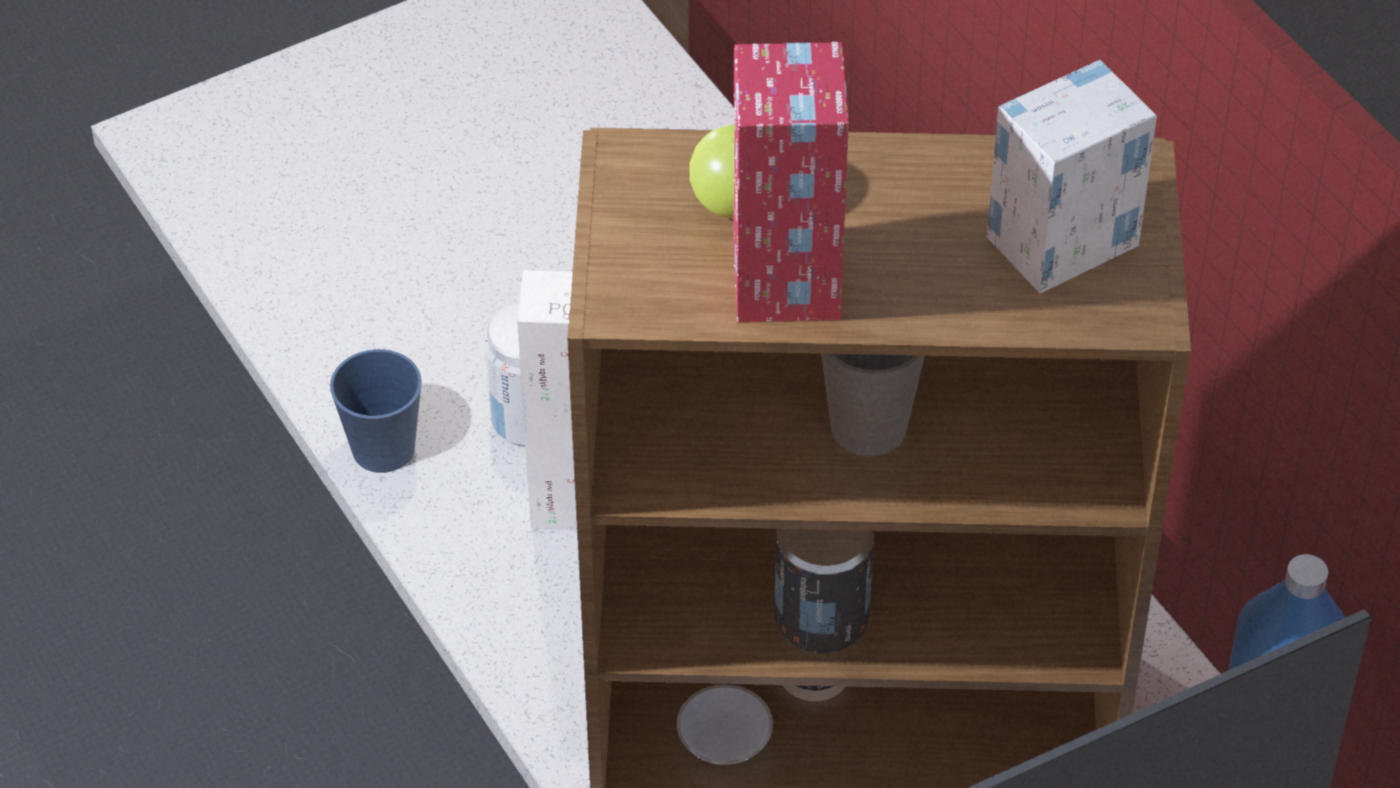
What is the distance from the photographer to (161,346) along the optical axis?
398.1cm

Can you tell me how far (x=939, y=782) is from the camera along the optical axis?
109.88 inches

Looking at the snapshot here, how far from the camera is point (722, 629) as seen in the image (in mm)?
2651

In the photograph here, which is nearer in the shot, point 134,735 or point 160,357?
point 134,735

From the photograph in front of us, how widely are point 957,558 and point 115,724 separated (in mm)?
1270

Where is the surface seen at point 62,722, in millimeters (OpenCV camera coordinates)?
(-683, 352, 3632)

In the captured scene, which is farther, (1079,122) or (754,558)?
(754,558)

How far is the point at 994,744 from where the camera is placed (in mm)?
2815

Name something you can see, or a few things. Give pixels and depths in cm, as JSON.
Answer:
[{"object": "can", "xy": [823, 587], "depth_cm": 256.6}, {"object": "cup", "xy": [378, 407], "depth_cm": 303.8}]

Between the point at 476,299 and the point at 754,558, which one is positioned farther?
the point at 476,299

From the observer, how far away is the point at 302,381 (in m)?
3.091

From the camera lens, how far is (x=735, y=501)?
2.484 meters

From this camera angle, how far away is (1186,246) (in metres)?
2.907

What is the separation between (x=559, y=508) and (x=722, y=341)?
0.659 meters

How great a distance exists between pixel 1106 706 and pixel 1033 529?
322 mm

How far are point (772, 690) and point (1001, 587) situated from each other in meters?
0.267

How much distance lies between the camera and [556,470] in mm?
2916

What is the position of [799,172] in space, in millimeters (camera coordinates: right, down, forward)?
(65, -145, 2226)
